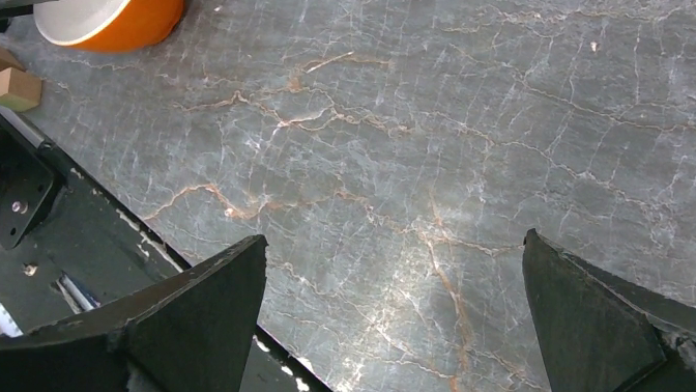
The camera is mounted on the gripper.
Does the orange bowl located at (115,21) appear on the right-hand side relative to the gripper? Reply YES or NO. Answer: NO
By how much should the gripper move forward to bring its tips level with the orange bowl? [centimetres] Answer: 18.8 cm
